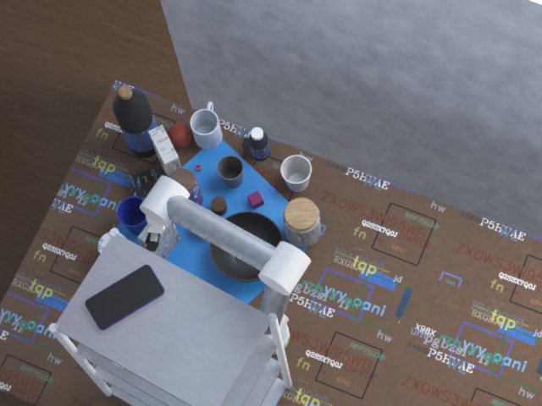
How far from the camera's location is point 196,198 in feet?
10.666

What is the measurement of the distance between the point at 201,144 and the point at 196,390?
3.149 ft

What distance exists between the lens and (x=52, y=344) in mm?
3226

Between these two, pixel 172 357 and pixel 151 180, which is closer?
pixel 172 357

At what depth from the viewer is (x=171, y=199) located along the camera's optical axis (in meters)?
2.642

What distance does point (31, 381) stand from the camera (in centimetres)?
319.7

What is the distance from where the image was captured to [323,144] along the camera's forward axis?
13.380ft

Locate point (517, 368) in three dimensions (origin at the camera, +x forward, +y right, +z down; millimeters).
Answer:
(3131, 587, 395)

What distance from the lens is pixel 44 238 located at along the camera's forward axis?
332.4 cm

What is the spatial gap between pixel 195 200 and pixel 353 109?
691mm

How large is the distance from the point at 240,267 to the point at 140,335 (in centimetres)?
70.0

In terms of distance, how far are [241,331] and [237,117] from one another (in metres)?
1.683

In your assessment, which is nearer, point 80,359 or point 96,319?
point 96,319

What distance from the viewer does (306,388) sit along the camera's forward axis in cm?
314.7

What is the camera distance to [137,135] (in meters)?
3.248

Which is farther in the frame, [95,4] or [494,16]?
[95,4]

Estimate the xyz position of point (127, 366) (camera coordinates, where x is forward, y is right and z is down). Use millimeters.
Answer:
(2566, -281, 320)
